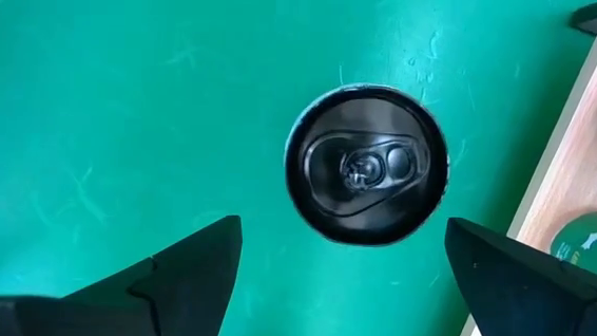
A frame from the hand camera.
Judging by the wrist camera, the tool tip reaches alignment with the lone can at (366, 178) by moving up.
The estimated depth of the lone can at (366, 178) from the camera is 0.117m.
